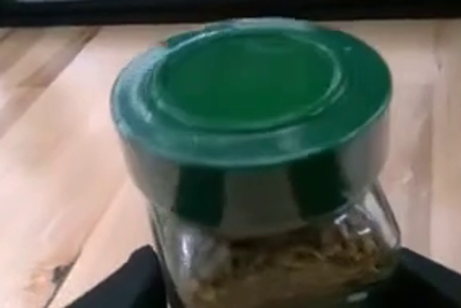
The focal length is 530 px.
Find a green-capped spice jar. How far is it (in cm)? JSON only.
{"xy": [250, 104], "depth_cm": 7.9}
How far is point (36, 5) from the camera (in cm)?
38.0
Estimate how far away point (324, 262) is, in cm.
8.7
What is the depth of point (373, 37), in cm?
29.8
